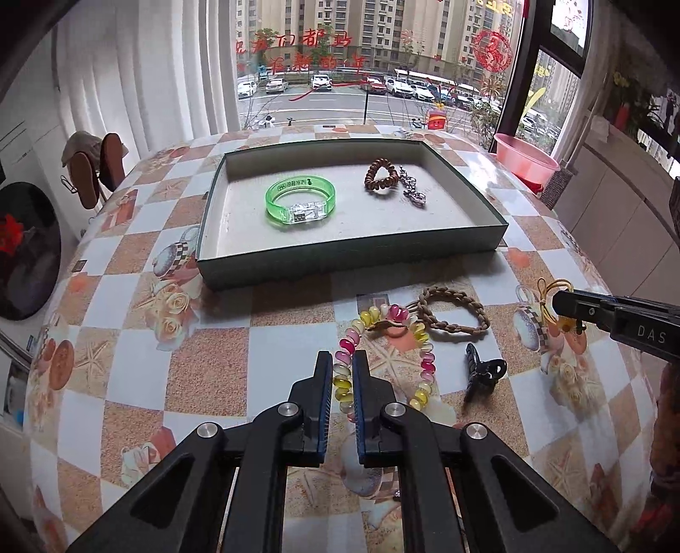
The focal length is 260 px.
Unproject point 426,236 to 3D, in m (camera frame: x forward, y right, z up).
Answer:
(0.206, 0.069, 0.045)

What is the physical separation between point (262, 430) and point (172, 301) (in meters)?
0.177

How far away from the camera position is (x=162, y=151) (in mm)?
393

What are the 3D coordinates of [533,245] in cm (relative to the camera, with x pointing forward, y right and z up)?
(25.9, 23.6, 5.6)

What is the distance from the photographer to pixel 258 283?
0.670ft

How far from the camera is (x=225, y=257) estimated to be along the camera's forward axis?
0.569 feet

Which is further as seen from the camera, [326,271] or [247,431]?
[326,271]

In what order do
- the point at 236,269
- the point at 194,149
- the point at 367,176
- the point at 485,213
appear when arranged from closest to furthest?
the point at 236,269, the point at 485,213, the point at 367,176, the point at 194,149

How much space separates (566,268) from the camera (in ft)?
0.778

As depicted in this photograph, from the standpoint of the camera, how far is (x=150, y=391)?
14.3cm

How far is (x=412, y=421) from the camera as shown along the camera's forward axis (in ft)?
0.234

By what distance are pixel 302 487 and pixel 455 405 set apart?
0.365ft

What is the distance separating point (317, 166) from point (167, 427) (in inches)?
13.25

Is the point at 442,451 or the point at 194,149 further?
the point at 194,149

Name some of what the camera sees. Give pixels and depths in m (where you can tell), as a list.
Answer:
- brown coil tie (381,176)
- green bangle (301,204)
- shallow green box (353,255): 0.205 m

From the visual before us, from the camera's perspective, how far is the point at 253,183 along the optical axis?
0.974 feet

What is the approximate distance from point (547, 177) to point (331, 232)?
1300mm

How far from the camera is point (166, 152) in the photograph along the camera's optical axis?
0.387 metres
